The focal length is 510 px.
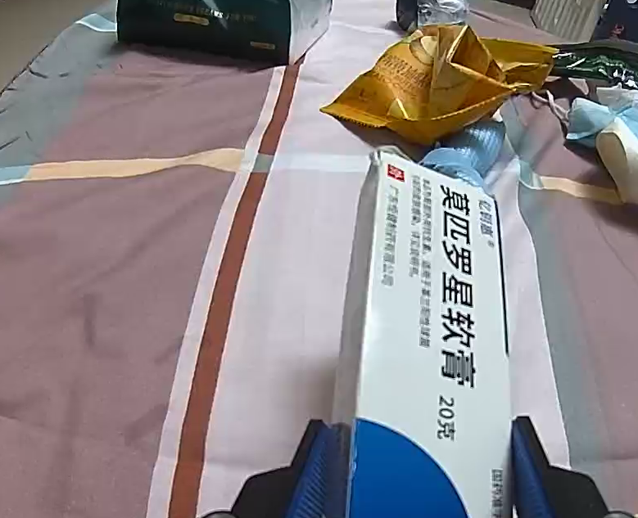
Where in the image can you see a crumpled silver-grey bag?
(434,2)

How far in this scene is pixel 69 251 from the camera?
222mm

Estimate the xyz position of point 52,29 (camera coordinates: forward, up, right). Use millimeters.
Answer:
(1607, 891, -1068)

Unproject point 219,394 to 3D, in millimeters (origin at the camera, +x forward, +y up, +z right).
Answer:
(180, -49, -38)

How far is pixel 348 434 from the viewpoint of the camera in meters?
0.097

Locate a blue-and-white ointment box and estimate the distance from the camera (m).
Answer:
(430, 403), 0.103 m

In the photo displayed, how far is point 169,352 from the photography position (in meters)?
0.191

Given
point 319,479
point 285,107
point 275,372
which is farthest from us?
point 285,107

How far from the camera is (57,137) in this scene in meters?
0.281

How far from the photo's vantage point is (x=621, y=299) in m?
0.223

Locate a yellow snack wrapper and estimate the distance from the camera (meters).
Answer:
(438, 80), 0.255 meters

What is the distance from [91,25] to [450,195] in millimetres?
390

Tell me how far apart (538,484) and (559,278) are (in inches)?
6.66

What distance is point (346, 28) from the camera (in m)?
0.407

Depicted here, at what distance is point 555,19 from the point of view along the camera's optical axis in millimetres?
1626

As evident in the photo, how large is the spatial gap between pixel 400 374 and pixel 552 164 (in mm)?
249

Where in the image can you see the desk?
(70, 289)

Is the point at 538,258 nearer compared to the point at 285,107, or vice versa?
the point at 538,258

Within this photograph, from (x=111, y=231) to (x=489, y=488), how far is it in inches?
8.01

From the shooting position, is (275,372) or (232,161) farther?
(232,161)

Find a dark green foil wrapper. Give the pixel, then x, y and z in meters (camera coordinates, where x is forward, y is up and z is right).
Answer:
(618,64), at (0.327, 0.163, 0.228)

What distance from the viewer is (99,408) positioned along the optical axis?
0.172m
